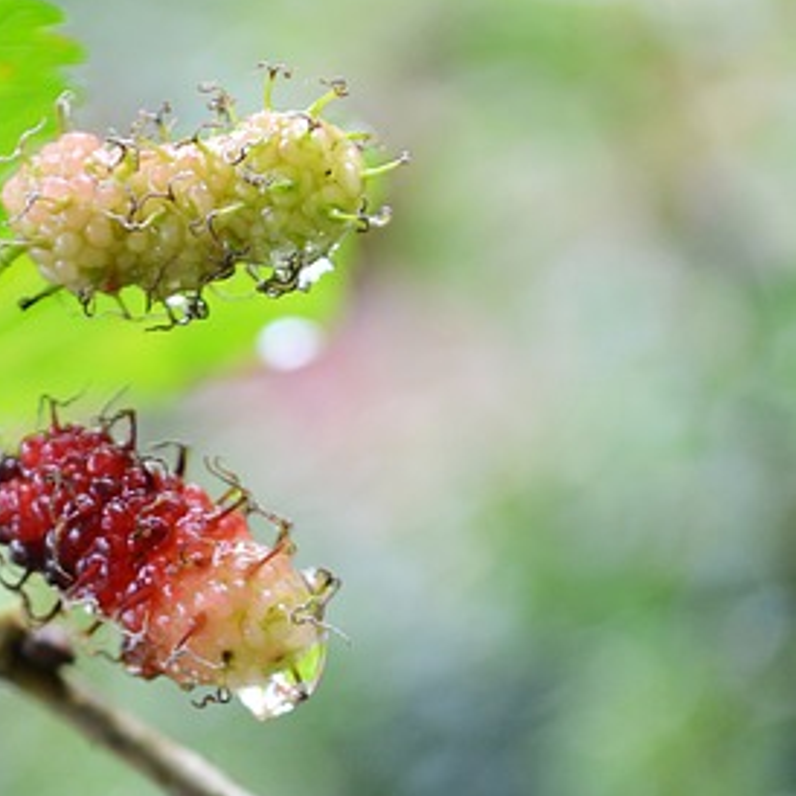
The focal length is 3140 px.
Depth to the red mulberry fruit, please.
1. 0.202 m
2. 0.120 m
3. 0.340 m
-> 1
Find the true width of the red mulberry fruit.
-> 0.012 m
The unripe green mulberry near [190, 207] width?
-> 0.011 m
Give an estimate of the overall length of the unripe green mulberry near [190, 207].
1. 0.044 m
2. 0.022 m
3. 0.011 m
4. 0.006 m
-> 2
